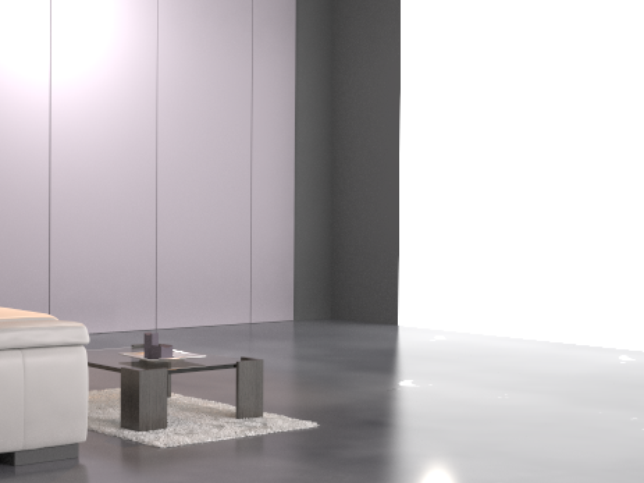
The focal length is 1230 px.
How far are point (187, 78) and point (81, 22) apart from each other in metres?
1.09

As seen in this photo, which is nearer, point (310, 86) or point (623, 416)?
point (623, 416)

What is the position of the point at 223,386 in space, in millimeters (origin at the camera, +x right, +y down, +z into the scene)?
(-555, 810, 6883)

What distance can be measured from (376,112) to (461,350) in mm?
2886

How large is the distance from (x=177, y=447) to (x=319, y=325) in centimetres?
569

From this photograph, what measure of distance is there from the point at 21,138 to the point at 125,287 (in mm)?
1504

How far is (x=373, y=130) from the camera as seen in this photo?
11008mm

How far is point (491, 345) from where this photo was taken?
9212mm

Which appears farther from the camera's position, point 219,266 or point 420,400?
point 219,266

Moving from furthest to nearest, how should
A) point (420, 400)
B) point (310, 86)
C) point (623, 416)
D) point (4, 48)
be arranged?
point (310, 86)
point (4, 48)
point (420, 400)
point (623, 416)

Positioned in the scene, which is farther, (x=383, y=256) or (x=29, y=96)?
(x=383, y=256)

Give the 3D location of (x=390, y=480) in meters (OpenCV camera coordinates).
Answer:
(0.25, 0.87, 4.52)

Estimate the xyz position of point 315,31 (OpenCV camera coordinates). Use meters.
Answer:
(-0.07, -1.92, 11.24)

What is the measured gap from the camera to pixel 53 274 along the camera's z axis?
945cm

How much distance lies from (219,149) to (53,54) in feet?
5.73

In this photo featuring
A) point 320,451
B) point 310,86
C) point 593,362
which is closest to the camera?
point 320,451

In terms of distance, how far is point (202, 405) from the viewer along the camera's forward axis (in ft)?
20.0

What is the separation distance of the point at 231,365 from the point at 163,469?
43.9 inches

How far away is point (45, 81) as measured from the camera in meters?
9.36

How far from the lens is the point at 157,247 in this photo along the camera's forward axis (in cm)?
1010

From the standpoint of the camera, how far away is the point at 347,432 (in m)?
5.50

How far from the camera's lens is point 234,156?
10.6m

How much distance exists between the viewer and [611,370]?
7.83 m
